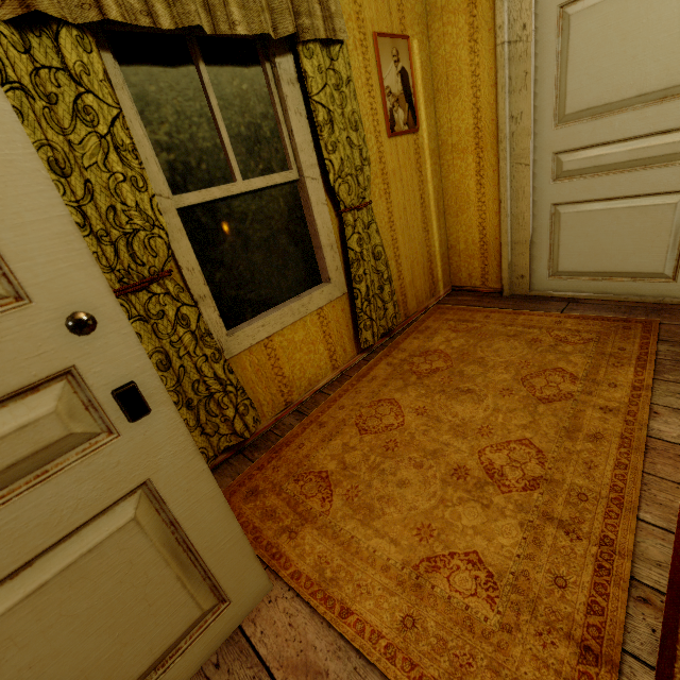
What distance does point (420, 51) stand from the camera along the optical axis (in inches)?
107

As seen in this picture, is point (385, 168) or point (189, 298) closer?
point (189, 298)

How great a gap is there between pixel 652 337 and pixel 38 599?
309 cm

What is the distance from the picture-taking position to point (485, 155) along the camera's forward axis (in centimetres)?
286

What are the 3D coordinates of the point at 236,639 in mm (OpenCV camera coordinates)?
(-372, 1074, 1221)

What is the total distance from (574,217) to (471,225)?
816 mm

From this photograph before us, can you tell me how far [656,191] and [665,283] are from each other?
26.0 inches

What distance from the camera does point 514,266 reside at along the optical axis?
3109 mm

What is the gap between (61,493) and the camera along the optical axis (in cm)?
79

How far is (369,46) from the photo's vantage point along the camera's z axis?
2.34m

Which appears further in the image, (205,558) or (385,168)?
(385,168)

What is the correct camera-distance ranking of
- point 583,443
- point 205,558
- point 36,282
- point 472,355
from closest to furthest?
point 36,282, point 205,558, point 583,443, point 472,355

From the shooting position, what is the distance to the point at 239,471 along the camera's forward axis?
197 cm

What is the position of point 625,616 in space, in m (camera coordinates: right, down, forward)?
(0.87, 0.84, 1.04)

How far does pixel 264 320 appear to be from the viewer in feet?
6.88

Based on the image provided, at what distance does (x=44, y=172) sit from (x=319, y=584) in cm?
151

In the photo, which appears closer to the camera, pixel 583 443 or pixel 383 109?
pixel 583 443

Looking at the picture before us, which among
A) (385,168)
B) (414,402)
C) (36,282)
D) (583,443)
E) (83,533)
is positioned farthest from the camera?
(385,168)

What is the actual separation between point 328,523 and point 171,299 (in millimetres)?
1259

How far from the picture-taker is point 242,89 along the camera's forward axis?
74.0 inches

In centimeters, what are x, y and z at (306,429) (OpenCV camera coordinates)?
(-21, 57, 214)

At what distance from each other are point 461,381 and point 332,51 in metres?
2.15

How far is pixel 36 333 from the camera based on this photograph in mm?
719
